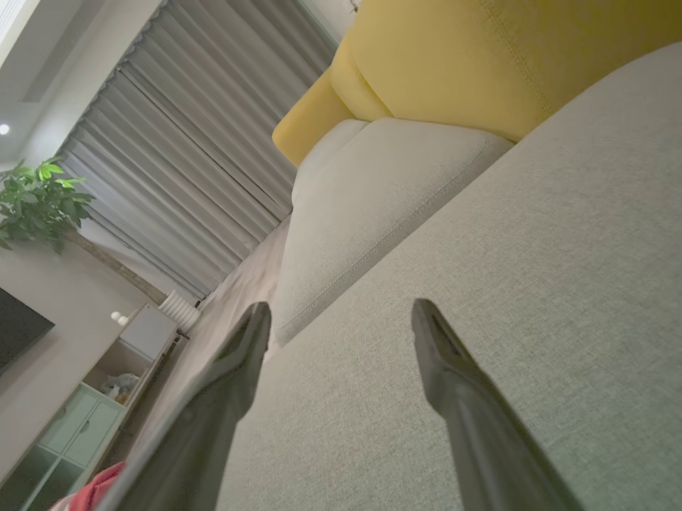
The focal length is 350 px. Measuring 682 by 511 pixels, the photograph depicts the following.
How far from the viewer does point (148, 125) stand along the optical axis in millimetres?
3384

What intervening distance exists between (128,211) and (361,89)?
10.218 feet

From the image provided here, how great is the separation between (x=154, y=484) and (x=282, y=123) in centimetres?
297.3

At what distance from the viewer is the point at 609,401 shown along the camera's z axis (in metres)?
0.152

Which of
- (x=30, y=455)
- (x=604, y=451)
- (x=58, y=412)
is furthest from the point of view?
(x=58, y=412)

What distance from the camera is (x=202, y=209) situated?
3707 millimetres

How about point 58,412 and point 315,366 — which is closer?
point 315,366

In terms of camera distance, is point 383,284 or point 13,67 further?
point 13,67

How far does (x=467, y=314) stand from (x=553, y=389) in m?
0.082

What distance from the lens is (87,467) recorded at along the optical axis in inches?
69.18

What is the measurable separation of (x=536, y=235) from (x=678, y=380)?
0.139m

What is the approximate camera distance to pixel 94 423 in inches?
76.55

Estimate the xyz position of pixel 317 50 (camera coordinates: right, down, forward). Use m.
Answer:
(-0.217, -1.846, 3.289)

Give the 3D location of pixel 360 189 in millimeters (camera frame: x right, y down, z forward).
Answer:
(42, -142, 768)

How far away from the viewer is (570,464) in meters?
0.144

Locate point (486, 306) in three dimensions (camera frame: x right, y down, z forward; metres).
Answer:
(0.101, 0.036, 0.243)

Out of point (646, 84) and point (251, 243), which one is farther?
point (251, 243)

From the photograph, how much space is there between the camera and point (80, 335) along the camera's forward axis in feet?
8.666

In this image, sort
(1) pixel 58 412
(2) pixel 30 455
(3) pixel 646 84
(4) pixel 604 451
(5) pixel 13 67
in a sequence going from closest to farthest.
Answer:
(4) pixel 604 451
(3) pixel 646 84
(2) pixel 30 455
(1) pixel 58 412
(5) pixel 13 67

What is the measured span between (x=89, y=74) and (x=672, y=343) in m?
4.190

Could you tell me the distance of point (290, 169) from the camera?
11.950ft

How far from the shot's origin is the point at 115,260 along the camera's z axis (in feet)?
10.461

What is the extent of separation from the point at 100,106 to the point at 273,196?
1.777 meters
